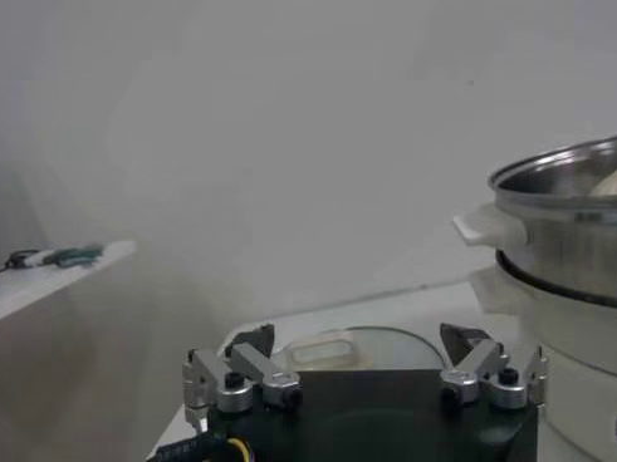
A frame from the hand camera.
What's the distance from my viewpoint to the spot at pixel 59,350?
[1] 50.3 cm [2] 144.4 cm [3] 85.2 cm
[3]
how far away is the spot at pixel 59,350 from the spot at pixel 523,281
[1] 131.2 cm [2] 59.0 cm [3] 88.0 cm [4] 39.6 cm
[3]
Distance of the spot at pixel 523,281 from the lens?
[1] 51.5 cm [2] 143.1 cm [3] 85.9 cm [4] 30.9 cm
[4]
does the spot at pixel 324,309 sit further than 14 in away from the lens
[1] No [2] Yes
[2]
